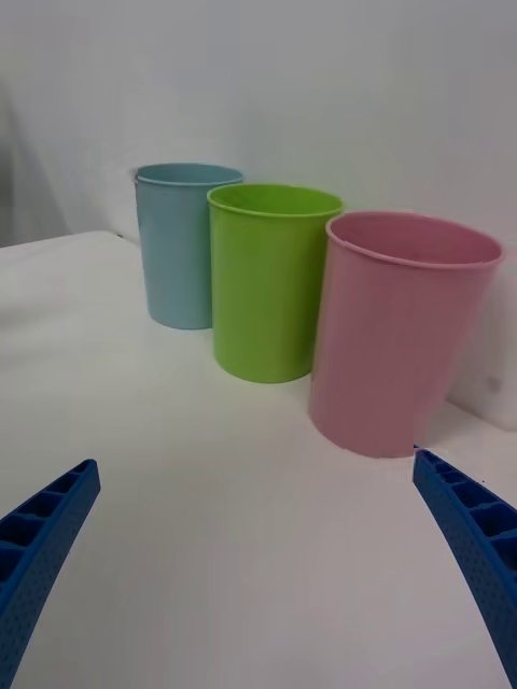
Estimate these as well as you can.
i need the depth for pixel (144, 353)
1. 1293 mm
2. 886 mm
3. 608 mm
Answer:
3.
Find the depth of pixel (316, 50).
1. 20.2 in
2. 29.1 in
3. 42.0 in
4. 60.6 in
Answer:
1.
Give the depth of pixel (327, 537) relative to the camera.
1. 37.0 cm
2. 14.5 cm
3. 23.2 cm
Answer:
1.
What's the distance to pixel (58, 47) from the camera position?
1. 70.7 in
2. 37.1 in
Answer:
2.
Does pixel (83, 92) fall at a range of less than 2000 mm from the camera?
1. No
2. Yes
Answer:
2.
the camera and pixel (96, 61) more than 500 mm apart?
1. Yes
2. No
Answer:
1.
